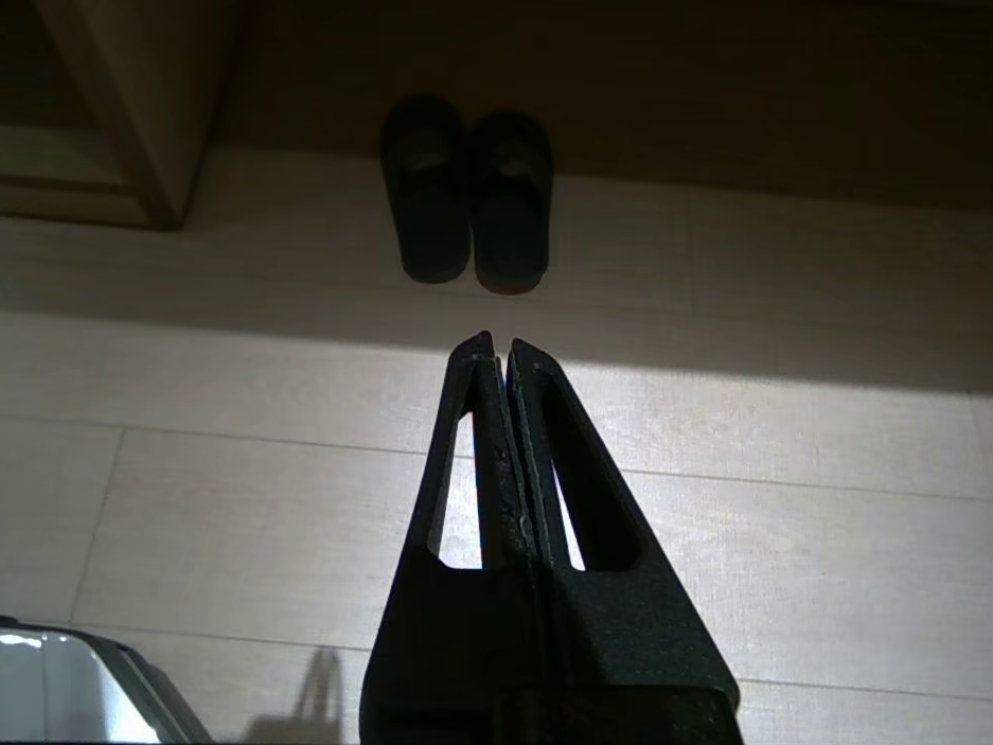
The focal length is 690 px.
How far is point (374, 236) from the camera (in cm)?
80.4
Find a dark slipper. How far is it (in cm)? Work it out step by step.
Pixel: (421, 128)
Endpoints: (388, 190), (465, 186)
Apparent size = √((465 − 388)² + (190 − 186)²) = 77 px
Actual size ≈ 9.2 cm
Depth = focal length × actual size ÷ apparent size = 690 × 9.2 ÷ 77 = 82.4 cm
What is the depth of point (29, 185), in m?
0.742
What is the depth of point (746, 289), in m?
0.795
